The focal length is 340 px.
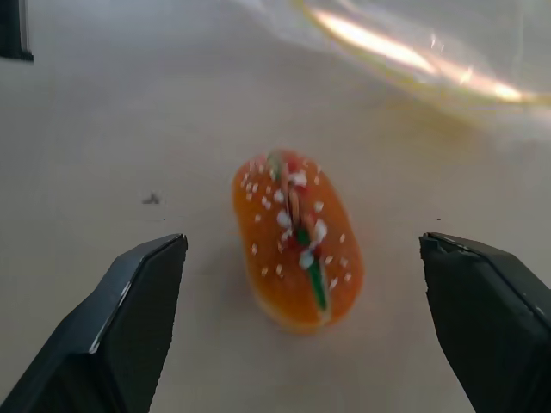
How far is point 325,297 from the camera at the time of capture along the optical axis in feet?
0.436

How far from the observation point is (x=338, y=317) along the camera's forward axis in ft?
0.444

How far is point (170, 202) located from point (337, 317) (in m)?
0.103

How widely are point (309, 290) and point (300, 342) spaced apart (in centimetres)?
2.2

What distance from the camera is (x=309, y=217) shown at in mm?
141

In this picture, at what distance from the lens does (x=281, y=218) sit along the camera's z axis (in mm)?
142

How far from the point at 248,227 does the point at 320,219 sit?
0.100 ft

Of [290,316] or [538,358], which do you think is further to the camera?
[290,316]

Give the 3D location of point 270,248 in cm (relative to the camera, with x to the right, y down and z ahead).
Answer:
(0.0, 1.6, 13.7)

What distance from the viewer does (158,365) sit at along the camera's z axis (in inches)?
2.96

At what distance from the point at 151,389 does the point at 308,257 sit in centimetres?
7.8

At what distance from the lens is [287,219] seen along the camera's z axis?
141mm

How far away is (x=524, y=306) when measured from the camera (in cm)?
6.0

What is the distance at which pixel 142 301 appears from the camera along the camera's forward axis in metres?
0.069

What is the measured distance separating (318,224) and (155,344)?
8.4 centimetres

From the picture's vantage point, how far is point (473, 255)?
0.072 metres

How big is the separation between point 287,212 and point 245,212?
0.059 ft

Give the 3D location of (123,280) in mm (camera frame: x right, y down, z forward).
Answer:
(-29, 14, 67)

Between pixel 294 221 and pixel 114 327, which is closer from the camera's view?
pixel 114 327

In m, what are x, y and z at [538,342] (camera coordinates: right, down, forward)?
(0.045, 0.023, 0.056)
